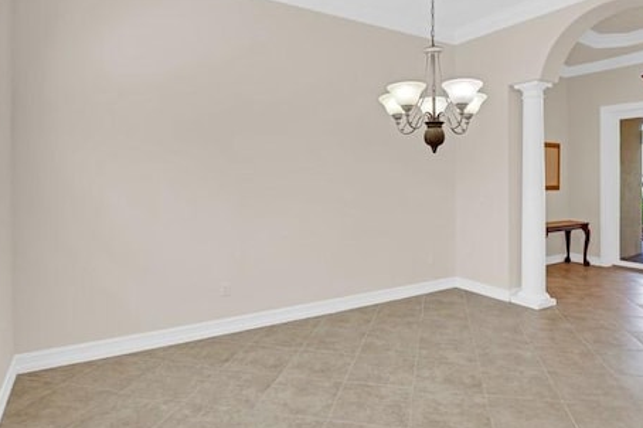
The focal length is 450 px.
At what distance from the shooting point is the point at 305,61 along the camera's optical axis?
4.28 m

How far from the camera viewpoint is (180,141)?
12.1ft

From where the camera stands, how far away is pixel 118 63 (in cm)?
343

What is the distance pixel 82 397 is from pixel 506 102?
452 cm

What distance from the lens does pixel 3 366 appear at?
9.50 ft

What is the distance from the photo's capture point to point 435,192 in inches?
206

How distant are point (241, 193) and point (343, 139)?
4.00ft

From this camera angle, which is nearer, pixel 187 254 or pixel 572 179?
pixel 187 254

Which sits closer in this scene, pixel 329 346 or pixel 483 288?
pixel 329 346

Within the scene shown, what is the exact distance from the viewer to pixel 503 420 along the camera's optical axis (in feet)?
8.52

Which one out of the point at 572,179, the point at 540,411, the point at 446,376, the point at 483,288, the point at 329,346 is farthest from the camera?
the point at 572,179

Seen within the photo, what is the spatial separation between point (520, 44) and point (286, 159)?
8.92ft

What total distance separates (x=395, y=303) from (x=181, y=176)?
2570 mm

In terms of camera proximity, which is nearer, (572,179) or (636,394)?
(636,394)

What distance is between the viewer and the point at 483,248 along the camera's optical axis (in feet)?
16.9

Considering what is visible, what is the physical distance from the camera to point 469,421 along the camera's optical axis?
259 cm

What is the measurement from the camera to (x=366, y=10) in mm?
4551

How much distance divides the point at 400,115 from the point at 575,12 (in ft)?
8.24

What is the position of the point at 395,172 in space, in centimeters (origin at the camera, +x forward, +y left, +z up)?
(494, -83, 47)

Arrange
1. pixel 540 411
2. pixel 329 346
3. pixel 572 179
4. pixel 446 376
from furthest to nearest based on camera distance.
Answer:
pixel 572 179 → pixel 329 346 → pixel 446 376 → pixel 540 411

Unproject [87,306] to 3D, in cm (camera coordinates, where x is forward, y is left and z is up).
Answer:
(348, 172, -67)

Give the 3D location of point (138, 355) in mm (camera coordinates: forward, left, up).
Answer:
(3605, 1385, -1058)

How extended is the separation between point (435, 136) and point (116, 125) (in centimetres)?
237
